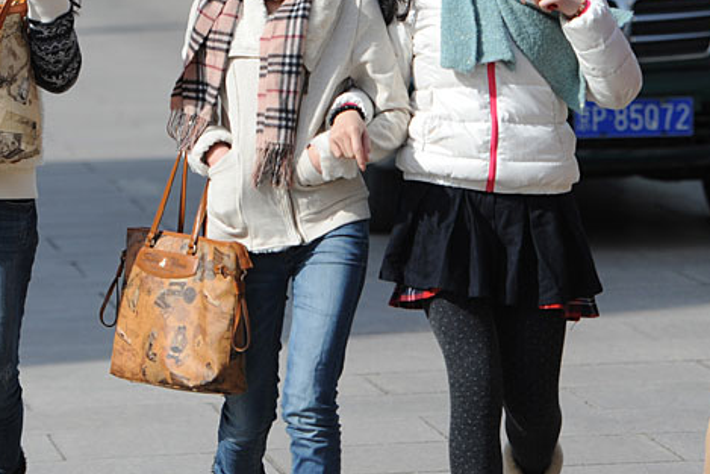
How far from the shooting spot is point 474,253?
428cm

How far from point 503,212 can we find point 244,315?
571mm

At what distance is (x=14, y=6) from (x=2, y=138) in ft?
0.90

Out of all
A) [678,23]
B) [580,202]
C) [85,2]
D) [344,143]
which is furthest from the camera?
[85,2]

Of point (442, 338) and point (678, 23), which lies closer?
point (442, 338)

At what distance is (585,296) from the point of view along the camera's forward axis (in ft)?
14.3

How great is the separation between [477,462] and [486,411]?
0.11 meters

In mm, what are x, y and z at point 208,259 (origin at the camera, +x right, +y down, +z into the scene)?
(-299, 46, 4306)

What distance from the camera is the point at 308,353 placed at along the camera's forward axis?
14.0 feet

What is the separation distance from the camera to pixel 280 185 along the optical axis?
429 centimetres

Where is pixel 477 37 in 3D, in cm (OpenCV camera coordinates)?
(25, -41, 429)

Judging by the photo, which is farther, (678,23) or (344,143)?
(678,23)

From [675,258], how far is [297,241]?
4.57 m

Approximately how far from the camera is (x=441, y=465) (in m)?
5.62

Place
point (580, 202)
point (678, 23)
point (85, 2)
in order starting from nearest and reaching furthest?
point (678, 23) < point (580, 202) < point (85, 2)

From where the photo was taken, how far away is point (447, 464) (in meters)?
5.64

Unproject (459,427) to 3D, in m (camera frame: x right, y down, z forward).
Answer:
(0.22, 0.39, 4.36)

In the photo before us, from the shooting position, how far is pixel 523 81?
171 inches

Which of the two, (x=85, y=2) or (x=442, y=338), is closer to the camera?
(x=442, y=338)

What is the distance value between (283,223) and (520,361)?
585 millimetres

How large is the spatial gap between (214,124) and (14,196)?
450 millimetres

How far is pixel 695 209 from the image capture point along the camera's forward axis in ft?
32.6

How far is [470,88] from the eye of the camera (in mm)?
4330
